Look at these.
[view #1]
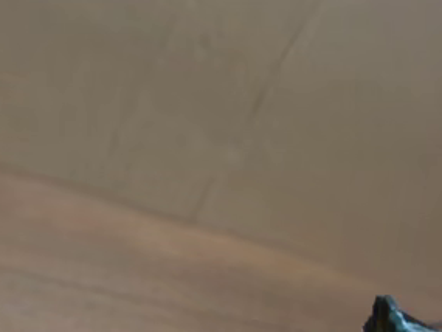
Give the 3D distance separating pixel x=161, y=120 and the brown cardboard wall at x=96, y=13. about 0.152 m
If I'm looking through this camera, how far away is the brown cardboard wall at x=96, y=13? about 0.529 m
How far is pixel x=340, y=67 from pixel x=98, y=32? about 0.296 m
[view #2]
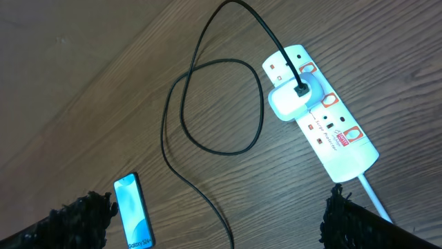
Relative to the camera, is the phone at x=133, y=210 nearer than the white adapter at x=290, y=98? no
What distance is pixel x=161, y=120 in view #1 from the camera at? about 0.613 m
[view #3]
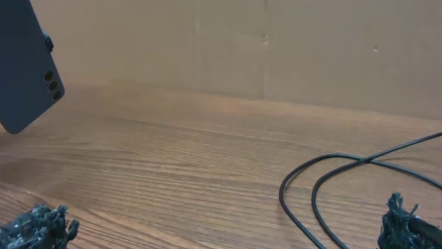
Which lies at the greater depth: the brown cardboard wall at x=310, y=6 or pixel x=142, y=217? the brown cardboard wall at x=310, y=6
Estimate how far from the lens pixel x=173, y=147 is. about 0.505 m
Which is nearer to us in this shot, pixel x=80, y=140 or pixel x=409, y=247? pixel x=409, y=247
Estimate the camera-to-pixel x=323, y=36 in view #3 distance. about 0.568 m
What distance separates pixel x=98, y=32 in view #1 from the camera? about 0.539 m
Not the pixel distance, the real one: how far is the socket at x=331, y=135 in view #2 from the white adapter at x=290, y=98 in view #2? about 0.074 m
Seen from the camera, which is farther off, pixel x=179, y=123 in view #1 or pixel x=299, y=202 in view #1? pixel x=299, y=202 in view #1
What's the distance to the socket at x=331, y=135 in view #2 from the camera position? about 0.299 m
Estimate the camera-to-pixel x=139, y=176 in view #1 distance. about 0.644 m
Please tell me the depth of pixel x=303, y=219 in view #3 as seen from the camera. about 0.362 m
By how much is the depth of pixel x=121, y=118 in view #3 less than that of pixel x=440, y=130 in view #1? 0.128 m
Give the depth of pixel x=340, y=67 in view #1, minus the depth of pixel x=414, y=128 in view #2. 0.363 m
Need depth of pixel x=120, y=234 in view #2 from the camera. about 0.507 m
